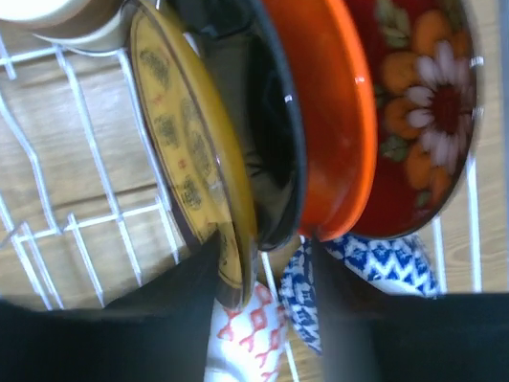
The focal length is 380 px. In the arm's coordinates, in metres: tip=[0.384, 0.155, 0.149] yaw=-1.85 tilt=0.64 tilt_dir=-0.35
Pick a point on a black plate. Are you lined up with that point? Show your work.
Black plate: at (218, 6)
Where the gripper would land if it went straight down: (264, 218)
Offset right in the image ≈ -0.017 m
Offset up in the image ≈ 0.088 m
Image right, in the arm's axes = (cos(yaw), sin(yaw)) = (cos(-1.85), sin(-1.85)) = (-0.276, -0.961)
Image up, in the arm's axes = (-sin(yaw), cos(yaw)) = (0.961, -0.276)
Move = offset right · image right + offset up · image up = -0.017 · (-0.276, -0.961) + 0.088 · (0.961, -0.276) = (0.089, -0.008) m
Goal = tip + move = (0.384, 0.155) + (0.089, -0.008) = (0.473, 0.147) m
Length of the move = √(0.089² + (-0.008)²) = 0.089 m
Lined up (within 0.02 m)? 0.089 ≥ 0.02, so no
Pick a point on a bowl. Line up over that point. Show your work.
Bowl: at (395, 266)
Where the gripper would land if it went straight down: (264, 218)
Offset right in the image ≈ 0.082 m
Offset up in the image ≈ -0.053 m
Image right, in the arm's axes = (cos(yaw), sin(yaw)) = (cos(-1.85), sin(-1.85)) = (-0.276, -0.961)
Image up, in the arm's axes = (-sin(yaw), cos(yaw)) = (0.961, -0.276)
Move = offset right · image right + offset up · image up = 0.082 · (-0.276, -0.961) + (-0.053) · (0.961, -0.276) = (-0.074, -0.064) m
Goal = tip + move = (0.384, 0.155) + (-0.074, -0.064) = (0.310, 0.091) m
Length of the move = √((-0.074)² + (-0.064)²) = 0.098 m
Lined up to begin with (within 0.02 m)? 0.098 ≥ 0.02, so no
